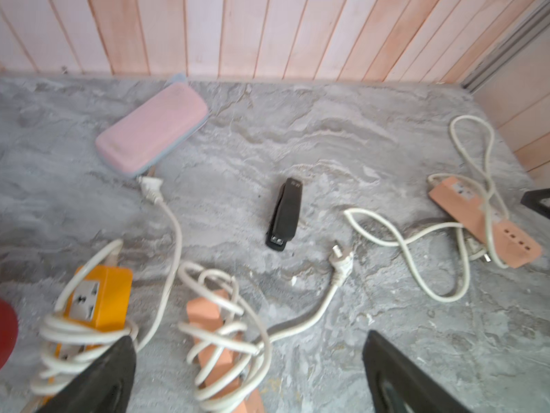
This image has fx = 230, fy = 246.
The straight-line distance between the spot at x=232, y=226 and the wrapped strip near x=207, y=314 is 13.1 centimetres.
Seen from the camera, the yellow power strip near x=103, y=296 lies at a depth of 19.3 centimetres.
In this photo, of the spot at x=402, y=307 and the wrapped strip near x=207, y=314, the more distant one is the spot at x=402, y=307.
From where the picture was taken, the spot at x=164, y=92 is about 33.3 centimetres away.
